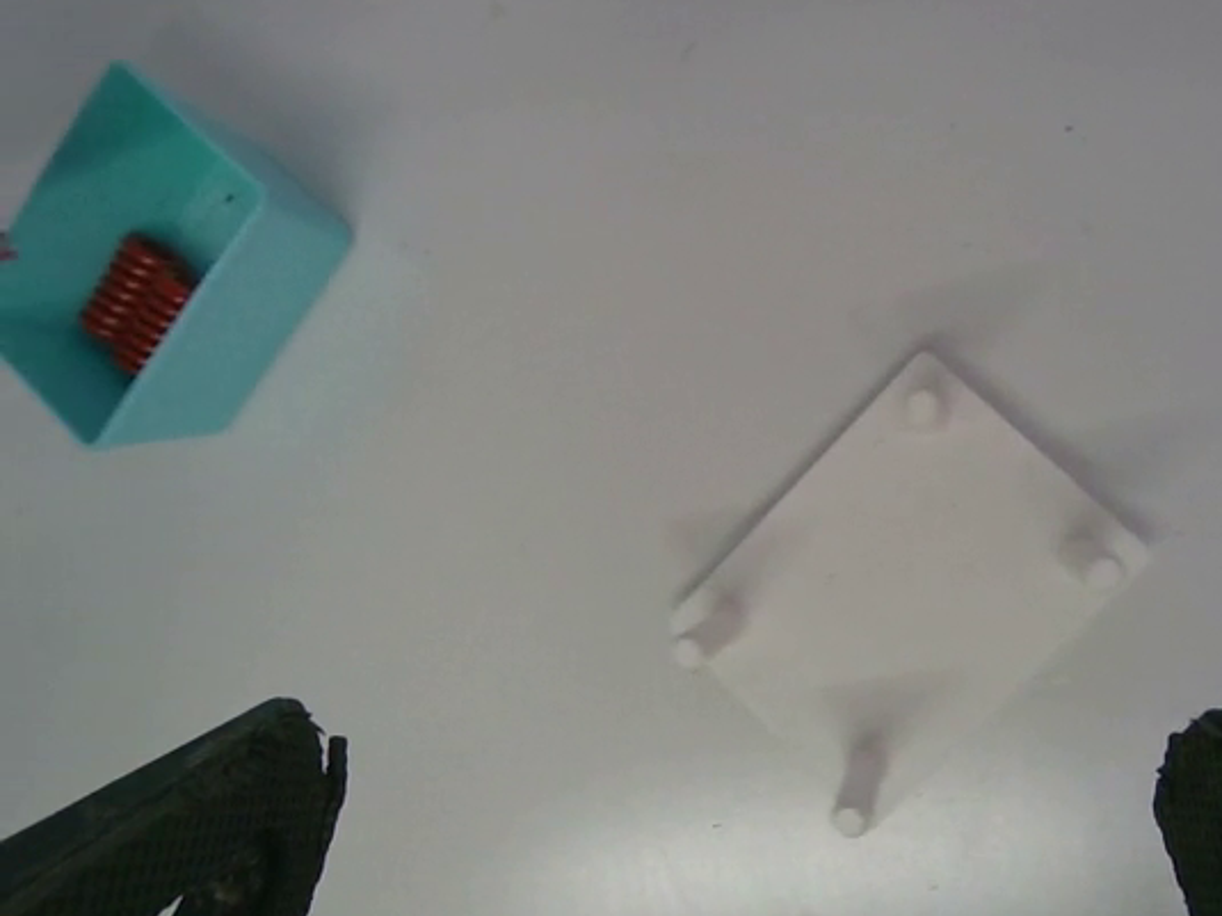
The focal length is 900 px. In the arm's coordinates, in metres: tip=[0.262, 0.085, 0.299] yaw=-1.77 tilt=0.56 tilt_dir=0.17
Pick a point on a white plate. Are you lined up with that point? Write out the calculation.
White plate: at (914, 558)
Going straight down, the gripper lands at: (890, 568)
Gap right in the image ~ 0.009 m
Gap up in the image ~ 0.004 m
Image right, in the arm's axes = (cos(yaw), sin(yaw)) = (cos(-1.77), sin(-1.77)) = (-0.198, -0.980)
Image up, in the arm's axes = (-sin(yaw), cos(yaw)) = (0.980, -0.198)
Move = gap right * image right + gap up * image up = 0.009 * (-0.198, -0.980) + 0.004 * (0.980, -0.198) = (0.002, -0.010) m
Target = tip + move = (0.262, 0.085) + (0.002, -0.010) = (0.264, 0.075) m
Length of the move = sqrt(0.002**2 + (-0.010)**2) = 0.010 m
Lined up (within 0.02 m)? 0.010 < 0.02, so yes
